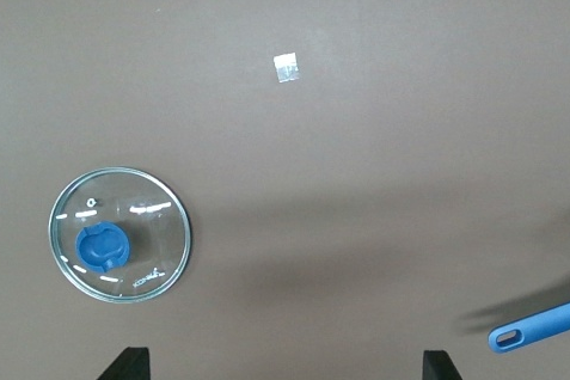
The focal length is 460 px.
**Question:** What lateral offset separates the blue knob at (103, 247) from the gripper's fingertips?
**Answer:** Left: 0.23 meters

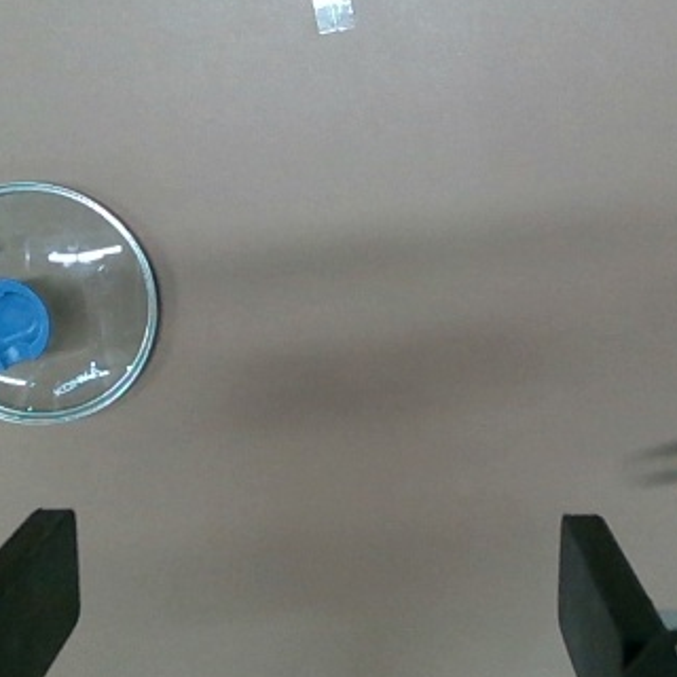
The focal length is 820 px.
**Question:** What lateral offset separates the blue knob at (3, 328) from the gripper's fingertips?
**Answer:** Left: 0.22 meters

